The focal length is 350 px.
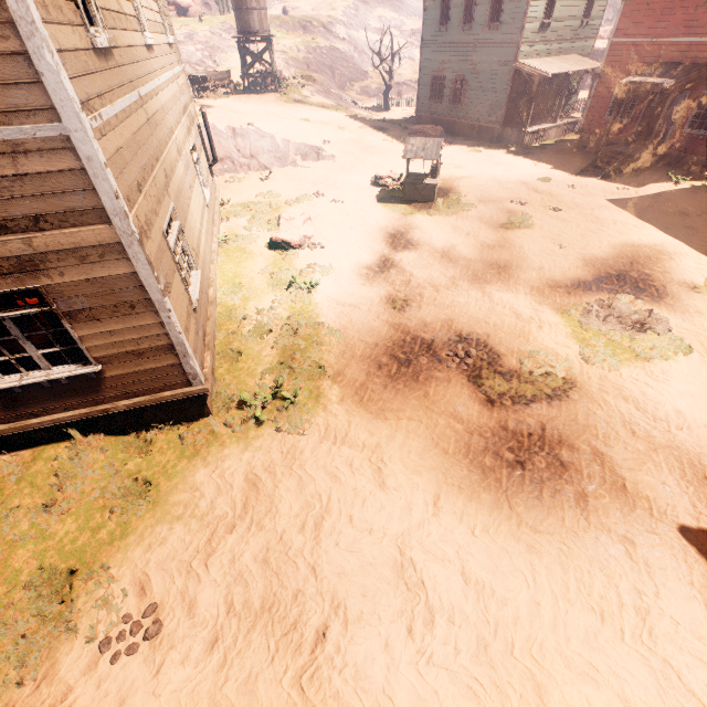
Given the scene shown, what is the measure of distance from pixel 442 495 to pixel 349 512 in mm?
1544

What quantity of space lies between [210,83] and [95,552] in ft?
105

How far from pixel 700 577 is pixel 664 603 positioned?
751mm

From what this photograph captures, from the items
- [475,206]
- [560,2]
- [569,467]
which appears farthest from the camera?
[560,2]

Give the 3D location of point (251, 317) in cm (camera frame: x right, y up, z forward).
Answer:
(-276, 97, 955)

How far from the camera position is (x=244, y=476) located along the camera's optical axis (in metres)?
6.18

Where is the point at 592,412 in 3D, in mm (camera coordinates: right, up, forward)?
(4699, -1161, 6945)

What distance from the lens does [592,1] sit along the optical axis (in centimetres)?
2145

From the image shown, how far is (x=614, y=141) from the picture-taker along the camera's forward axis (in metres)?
19.0

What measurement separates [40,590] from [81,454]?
2.06m

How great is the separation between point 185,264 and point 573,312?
9.40 metres

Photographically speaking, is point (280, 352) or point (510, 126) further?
point (510, 126)

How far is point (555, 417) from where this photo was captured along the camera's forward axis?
691cm

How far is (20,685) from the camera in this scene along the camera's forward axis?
13.9 feet

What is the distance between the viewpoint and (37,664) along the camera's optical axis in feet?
14.3

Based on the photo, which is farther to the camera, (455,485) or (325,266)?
(325,266)

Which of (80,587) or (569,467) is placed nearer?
(80,587)

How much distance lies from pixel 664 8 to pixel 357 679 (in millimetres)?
26309

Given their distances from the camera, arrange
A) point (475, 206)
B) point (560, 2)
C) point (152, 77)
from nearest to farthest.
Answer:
point (152, 77)
point (475, 206)
point (560, 2)

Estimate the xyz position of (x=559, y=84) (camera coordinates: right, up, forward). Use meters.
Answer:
(13.75, 17.95, 23.59)

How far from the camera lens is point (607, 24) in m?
58.7

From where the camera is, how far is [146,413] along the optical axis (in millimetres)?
6672

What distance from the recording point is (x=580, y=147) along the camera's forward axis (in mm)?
20828
